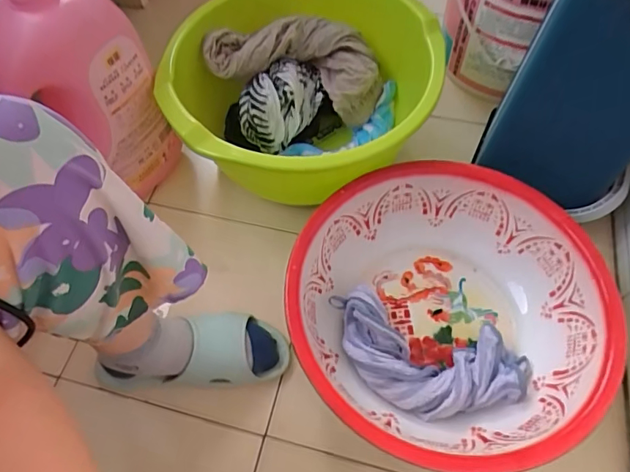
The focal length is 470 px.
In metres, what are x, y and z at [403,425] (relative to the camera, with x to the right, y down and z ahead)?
(0.106, 0.228, 0.576)

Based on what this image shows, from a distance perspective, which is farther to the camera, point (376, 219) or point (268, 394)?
point (376, 219)

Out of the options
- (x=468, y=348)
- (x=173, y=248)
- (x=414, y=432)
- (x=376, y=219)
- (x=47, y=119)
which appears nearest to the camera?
(x=47, y=119)

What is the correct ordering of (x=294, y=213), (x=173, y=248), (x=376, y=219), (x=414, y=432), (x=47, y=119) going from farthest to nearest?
(x=294, y=213) > (x=376, y=219) > (x=414, y=432) > (x=173, y=248) > (x=47, y=119)

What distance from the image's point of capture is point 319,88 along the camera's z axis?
0.770 metres

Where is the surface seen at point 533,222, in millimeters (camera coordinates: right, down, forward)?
(296, -18, 649)

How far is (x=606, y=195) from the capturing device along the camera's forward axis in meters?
0.654

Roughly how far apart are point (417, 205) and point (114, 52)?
1.504 ft

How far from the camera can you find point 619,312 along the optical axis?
550mm

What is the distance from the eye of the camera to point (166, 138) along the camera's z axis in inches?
29.35

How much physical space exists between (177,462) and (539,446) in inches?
16.88

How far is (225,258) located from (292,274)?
0.605 ft

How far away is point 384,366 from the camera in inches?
23.37

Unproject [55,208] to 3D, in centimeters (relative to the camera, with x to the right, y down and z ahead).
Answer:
(-15.3, -1.6, 27.4)

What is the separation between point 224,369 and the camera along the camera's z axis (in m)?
0.623

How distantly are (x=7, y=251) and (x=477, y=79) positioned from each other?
31.64 inches

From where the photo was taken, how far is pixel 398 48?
81.2 centimetres

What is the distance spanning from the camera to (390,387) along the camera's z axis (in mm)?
592

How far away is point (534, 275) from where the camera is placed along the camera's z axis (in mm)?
663

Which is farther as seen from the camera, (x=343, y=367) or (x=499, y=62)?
(x=499, y=62)

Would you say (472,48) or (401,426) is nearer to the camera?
(401,426)

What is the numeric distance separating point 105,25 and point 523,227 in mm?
606

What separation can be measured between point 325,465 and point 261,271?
278mm
